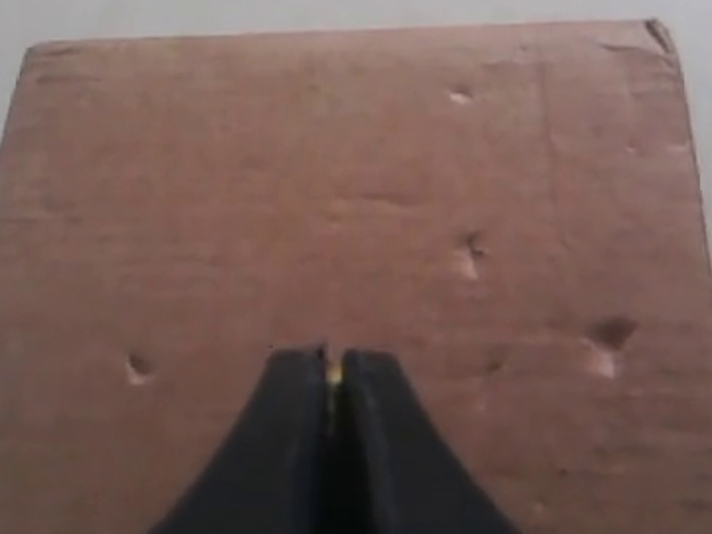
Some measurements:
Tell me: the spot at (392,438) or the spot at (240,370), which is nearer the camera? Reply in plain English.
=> Of the spot at (392,438) and the spot at (240,370), the shallower in depth is the spot at (392,438).
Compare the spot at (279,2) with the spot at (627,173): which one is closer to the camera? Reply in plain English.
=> Between the spot at (279,2) and the spot at (627,173), the lens is nearest to the spot at (627,173).
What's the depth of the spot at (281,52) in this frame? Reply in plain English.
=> The depth of the spot at (281,52) is 7.5 in.
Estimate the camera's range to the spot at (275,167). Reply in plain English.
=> The scene depth at the spot at (275,167) is 7.1 in.
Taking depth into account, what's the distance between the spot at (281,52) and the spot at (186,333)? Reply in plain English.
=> In the real scene, the spot at (281,52) and the spot at (186,333) are separated by 2.3 in, point to point.
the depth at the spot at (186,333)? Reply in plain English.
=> Looking through the camera, the spot at (186,333) is about 6.7 in away.
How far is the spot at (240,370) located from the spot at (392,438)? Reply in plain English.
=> The straight-line distance between the spot at (240,370) and the spot at (392,438) is 2.9 in.
